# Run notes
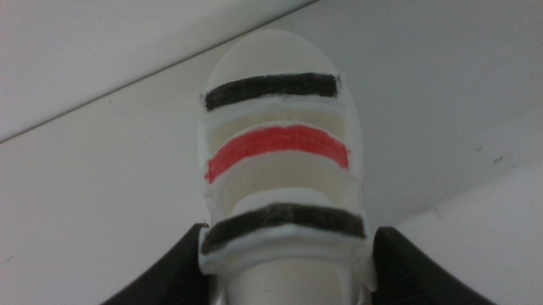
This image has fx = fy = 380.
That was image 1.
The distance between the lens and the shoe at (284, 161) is 0.095 metres.
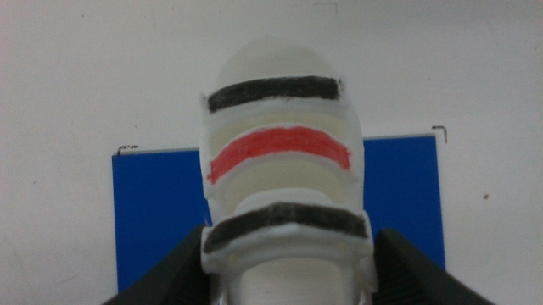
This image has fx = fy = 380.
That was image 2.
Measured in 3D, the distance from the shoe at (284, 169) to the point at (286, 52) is 0.149 metres.
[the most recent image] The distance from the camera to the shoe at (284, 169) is 0.098 metres.
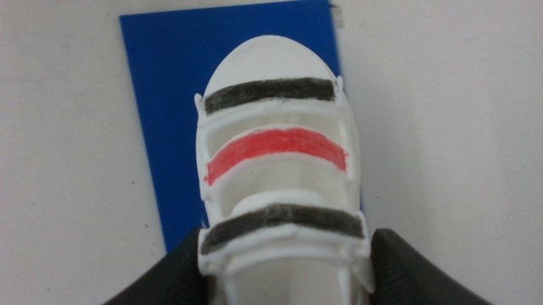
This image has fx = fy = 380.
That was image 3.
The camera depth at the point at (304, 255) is 0.092 metres.
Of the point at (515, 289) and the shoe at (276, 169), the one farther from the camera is the point at (515, 289).
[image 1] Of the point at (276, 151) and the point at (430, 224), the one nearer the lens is the point at (276, 151).
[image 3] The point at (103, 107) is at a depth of 0.168 metres.
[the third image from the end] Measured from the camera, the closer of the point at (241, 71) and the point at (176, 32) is the point at (241, 71).
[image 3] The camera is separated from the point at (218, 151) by 0.105 metres.
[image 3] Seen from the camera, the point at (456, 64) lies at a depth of 0.208 metres.
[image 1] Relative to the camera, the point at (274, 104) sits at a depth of 0.100 metres.
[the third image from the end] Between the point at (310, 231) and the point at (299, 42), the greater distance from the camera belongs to the point at (299, 42).
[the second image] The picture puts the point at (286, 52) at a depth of 0.232 metres.
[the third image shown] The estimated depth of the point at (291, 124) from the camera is 0.103 metres.
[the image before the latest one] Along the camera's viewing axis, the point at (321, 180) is 0.101 metres out.
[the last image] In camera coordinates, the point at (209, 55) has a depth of 0.178 metres.
